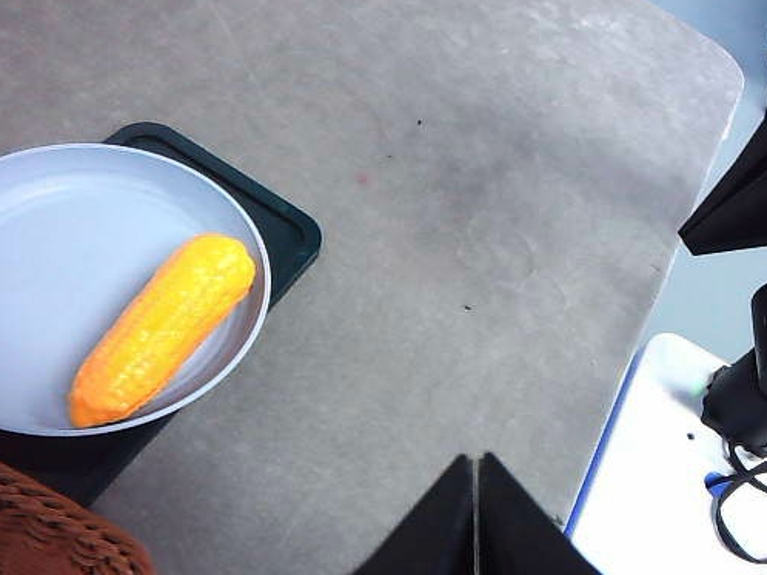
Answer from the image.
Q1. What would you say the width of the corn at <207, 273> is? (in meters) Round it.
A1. I'd put it at 0.04 meters.

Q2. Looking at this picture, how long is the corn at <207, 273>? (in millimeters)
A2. Somewhere around 137 millimeters.

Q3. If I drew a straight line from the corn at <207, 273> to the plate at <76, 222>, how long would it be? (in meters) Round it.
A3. About 0.11 meters, straight-line.

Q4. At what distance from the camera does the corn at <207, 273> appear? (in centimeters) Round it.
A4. Roughly 42 centimeters.

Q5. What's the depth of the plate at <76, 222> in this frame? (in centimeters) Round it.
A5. The depth is 46 centimeters.

